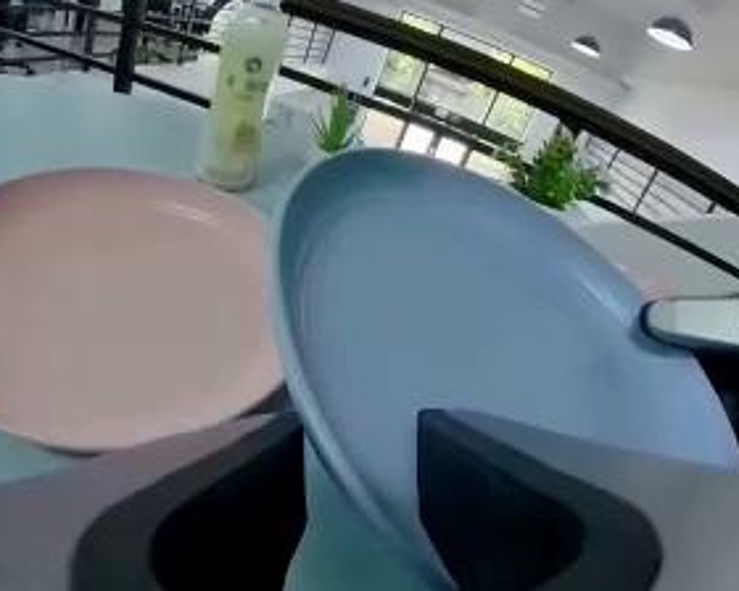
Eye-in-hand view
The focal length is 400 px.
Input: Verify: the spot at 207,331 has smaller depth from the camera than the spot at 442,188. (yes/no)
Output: no
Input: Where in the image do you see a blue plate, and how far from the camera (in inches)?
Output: 531,312, 7.2in
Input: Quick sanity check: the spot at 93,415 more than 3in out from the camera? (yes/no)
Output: yes
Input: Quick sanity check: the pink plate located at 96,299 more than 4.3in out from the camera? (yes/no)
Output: yes
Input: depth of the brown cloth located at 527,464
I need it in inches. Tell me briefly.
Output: This image doesn't seem to have a brown cloth in it.
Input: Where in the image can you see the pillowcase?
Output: I can't spot any pillowcase.
